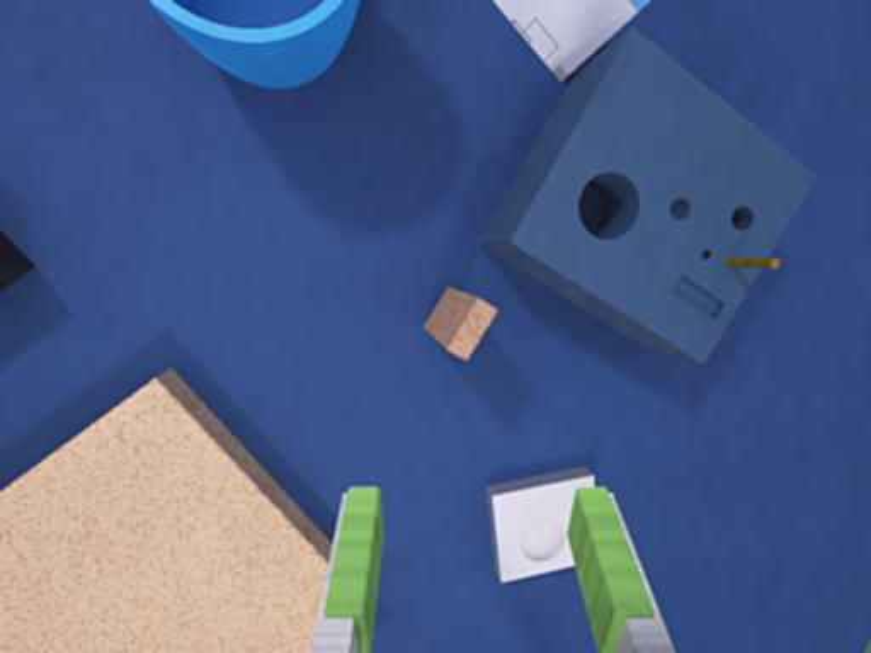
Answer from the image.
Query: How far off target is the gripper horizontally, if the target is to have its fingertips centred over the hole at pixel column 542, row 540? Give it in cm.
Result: 12.7
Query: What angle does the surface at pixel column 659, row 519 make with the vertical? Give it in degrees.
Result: 90
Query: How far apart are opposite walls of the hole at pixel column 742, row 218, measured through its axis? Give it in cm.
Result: 1.2
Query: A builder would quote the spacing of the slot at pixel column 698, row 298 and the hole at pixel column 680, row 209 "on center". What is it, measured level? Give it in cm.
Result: 4.3
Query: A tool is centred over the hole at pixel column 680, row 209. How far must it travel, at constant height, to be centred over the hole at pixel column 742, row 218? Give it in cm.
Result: 3.3
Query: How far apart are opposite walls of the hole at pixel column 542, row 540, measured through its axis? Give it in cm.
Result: 2.7
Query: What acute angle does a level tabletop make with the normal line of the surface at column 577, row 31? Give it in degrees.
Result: 25
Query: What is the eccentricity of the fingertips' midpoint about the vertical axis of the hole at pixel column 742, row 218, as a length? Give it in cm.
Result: 17.3
